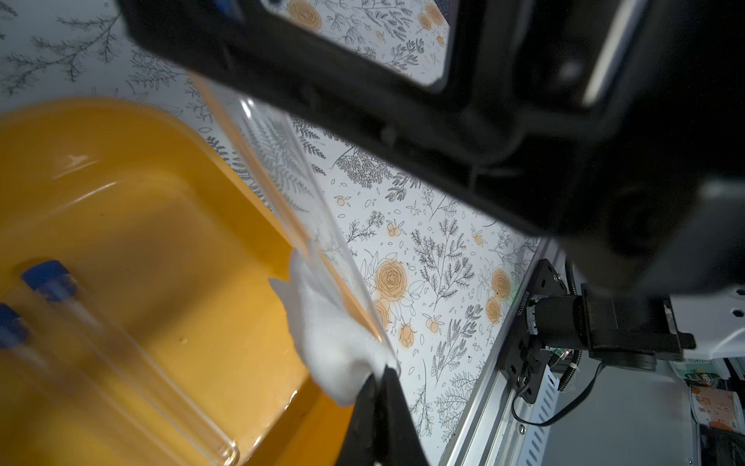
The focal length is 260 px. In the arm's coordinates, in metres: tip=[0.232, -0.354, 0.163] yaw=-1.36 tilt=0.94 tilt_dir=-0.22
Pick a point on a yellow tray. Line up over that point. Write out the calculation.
Yellow tray: at (122, 199)
Spot straight below the gripper: (289, 356)
Gap right in the image ≈ -0.124 m
Gap up in the image ≈ 0.097 m
Image right, in the arm's axes = (cos(yaw), sin(yaw)) = (cos(-1.36), sin(-1.36)) = (0.209, -0.978)
Image up, in the arm's axes = (-sin(yaw), cos(yaw)) = (0.978, 0.209)
Move = gap right × image right + gap up × image up = -0.124 × (0.209, -0.978) + 0.097 × (0.978, 0.209) = (0.069, 0.142) m
Target = tip + move = (0.232, -0.354) + (0.069, 0.142) = (0.301, -0.212) m
Distance to move = √(0.069² + 0.142²) = 0.158 m
Lined up before moving (within 0.02 m)? 0.158 ≥ 0.02, so no
